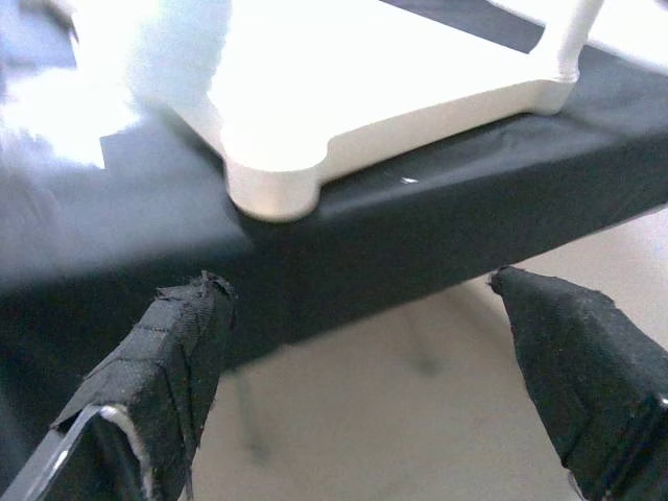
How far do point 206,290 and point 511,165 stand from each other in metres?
0.278

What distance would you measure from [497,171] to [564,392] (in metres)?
0.248

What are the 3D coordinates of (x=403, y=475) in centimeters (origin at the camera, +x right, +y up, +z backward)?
(12.7, -41.6, -78.1)

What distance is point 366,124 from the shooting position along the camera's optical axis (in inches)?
10.04

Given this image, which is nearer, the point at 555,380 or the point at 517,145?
the point at 555,380

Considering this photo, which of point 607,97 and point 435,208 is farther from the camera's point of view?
point 607,97

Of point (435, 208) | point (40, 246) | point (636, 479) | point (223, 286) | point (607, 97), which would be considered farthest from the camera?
point (607, 97)

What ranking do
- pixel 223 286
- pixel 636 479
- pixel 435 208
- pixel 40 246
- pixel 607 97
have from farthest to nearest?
pixel 607 97
pixel 435 208
pixel 40 246
pixel 223 286
pixel 636 479

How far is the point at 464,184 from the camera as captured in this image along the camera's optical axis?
0.933 feet

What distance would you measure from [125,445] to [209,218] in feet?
0.531

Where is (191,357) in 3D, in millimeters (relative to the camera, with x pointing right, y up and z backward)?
(-25, -19, -74)

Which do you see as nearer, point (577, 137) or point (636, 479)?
point (636, 479)

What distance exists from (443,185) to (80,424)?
0.252 m

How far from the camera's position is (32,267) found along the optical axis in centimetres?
18.2

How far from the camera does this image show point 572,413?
0.244ft

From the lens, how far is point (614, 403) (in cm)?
6.5

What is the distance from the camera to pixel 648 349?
6.7cm

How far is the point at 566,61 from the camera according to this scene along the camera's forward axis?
371 mm

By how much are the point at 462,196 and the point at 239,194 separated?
0.509 feet

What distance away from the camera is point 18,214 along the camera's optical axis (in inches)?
8.19

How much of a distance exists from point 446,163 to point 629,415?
0.249 metres

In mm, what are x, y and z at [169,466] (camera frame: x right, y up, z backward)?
(-28, -36, -71)

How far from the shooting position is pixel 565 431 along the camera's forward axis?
76mm
